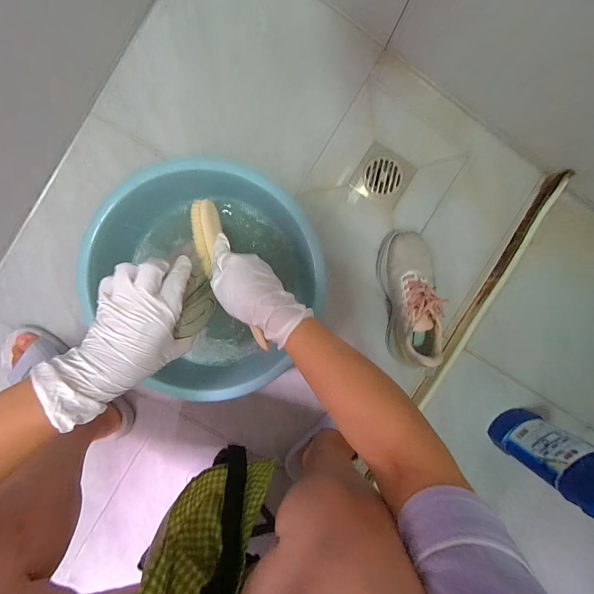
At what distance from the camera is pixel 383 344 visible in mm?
564

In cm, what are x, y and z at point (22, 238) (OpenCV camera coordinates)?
(-48.1, -10.3, 49.3)

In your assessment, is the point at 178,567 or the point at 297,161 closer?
the point at 178,567

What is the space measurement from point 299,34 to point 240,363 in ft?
1.955

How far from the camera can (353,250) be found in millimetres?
557

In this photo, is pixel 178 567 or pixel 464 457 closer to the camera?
pixel 178 567

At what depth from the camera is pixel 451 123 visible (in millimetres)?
557

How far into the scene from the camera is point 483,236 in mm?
590

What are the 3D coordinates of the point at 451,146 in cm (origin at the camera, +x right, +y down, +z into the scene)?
(30.3, -29.7, 55.3)

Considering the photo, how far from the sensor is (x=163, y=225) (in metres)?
0.476

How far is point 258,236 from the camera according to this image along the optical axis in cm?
48.3

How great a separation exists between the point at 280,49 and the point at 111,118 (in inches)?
12.73

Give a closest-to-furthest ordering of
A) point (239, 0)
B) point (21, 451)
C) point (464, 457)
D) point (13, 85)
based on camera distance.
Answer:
point (21, 451) < point (13, 85) < point (239, 0) < point (464, 457)

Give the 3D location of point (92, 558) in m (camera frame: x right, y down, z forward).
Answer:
(-0.394, 0.503, 0.541)

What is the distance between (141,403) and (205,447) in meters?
0.148

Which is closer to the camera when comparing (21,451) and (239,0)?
(21,451)

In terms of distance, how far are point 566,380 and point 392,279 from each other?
0.630 meters

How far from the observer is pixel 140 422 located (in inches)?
20.76

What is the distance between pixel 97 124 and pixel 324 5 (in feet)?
1.479

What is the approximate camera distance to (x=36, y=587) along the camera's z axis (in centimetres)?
22.5

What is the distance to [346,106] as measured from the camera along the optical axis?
52.4 cm

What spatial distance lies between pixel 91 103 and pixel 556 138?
877 mm

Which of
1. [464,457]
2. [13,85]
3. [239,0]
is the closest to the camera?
[13,85]
